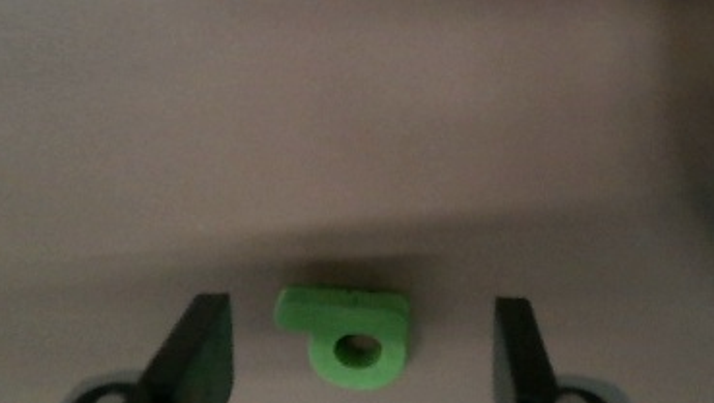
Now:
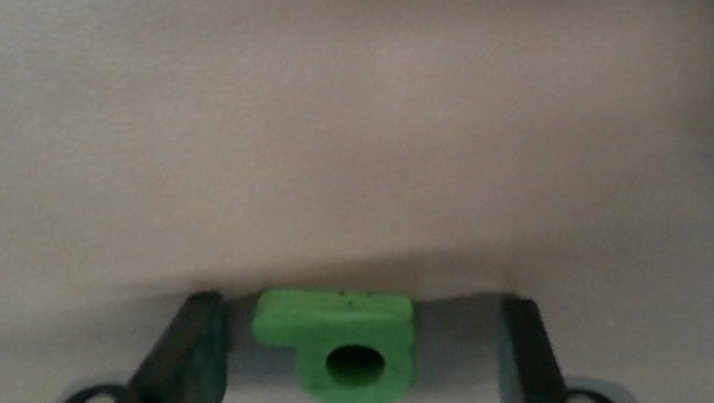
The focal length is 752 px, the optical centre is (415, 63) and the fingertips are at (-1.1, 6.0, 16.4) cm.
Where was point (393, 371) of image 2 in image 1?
[389, 356]
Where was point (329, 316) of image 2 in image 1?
[337, 310]
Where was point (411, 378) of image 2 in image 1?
[404, 362]
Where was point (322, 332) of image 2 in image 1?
[330, 323]
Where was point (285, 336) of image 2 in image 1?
[298, 326]
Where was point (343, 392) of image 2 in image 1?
[346, 372]
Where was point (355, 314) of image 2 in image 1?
[359, 309]
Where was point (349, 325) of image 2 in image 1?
[354, 318]
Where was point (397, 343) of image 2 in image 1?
[394, 334]
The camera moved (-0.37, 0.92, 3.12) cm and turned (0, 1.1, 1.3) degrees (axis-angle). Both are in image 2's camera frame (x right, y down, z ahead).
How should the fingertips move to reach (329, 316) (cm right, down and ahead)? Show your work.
Same point in image 1: (337, 310)
Lens distortion: small
With the camera's turn undone = (337, 310) rotated by (0, -1.1, -1.3) degrees = (328, 312)
Disparity in y = 312 - 316 = -4 px, too small to triangulate
Depth: about 14.6 cm
Right of the camera = (x - centre x) * depth / focal length = (329 - 415) * 14.6 / 752 = -1.7 cm
Down from the camera = (y - centre y) * depth / focal length = (316 - 63) * 14.6 / 752 = 4.9 cm
Offset = (right, down, depth) - fingertips = (-1.7, 4.9, 14.6) - (-1.1, 6.0, 16.4) = (-0.6, -1.1, -1.8) cm
Between the fingers? maybe
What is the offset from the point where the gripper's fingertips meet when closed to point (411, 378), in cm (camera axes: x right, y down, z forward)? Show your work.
Same point in image 1: (404, 362)
Lens distortion: small, but the shift is too small to rely on once the turn is undone
Depth: about 15.1 cm
Right of the camera = (x - centre x) * depth / focal length = (411 - 415) * 15.1 / 752 = -0.1 cm
Down from the camera = (y - centre y) * depth / focal length = (378 - 63) * 15.1 / 752 = 6.3 cm
Offset = (right, down, depth) - fingertips = (-0.1, 6.3, 15.1) - (-1.1, 6.0, 16.4) = (1.0, 0.3, -1.3) cm
Between the fingers? yes
